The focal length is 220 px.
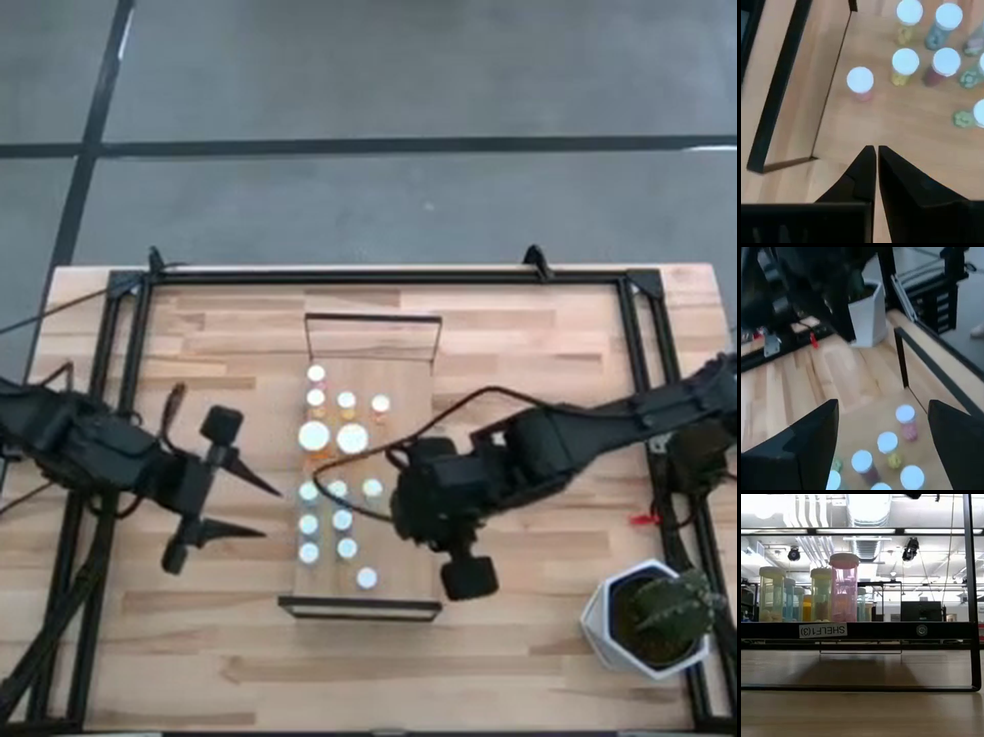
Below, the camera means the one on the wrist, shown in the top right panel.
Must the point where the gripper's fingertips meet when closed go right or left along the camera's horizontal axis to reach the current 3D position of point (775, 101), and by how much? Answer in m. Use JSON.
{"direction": "left", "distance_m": 0.065}

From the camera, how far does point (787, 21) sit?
341mm

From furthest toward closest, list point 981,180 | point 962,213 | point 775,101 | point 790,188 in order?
point 790,188 → point 981,180 → point 775,101 → point 962,213

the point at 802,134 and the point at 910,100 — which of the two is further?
the point at 802,134

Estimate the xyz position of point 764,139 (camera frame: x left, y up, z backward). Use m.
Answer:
(0.064, -0.012, -0.142)

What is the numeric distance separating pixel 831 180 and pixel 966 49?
0.807 feet

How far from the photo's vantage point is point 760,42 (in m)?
0.340

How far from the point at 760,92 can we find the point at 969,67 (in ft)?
0.965

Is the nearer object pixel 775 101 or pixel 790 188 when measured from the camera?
pixel 775 101

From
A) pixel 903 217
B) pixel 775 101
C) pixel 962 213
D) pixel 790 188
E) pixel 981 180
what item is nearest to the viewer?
pixel 962 213

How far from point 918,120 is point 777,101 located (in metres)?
0.179

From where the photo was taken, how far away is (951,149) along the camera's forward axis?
0.871 ft

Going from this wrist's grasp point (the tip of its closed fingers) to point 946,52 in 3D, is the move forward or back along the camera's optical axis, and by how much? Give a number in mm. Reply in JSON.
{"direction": "forward", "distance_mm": 105}

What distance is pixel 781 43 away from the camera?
337 millimetres

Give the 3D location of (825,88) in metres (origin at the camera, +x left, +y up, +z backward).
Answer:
(0.055, 0.049, -0.327)

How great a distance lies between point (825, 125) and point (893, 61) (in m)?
0.116

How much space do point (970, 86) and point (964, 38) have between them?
0.213 feet

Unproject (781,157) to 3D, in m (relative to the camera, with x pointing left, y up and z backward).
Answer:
(0.120, -0.052, -0.321)

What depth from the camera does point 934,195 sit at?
61mm

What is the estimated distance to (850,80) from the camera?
217 mm

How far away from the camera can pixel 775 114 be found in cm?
14.2

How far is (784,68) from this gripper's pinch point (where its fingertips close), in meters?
0.087

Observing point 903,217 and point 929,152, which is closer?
point 903,217

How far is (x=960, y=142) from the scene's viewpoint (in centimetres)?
26.6

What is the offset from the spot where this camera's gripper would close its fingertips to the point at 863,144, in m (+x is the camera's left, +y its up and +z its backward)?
(0.007, -0.010, -0.163)

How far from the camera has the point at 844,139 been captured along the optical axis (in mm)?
274

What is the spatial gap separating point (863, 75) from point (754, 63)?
0.695ft
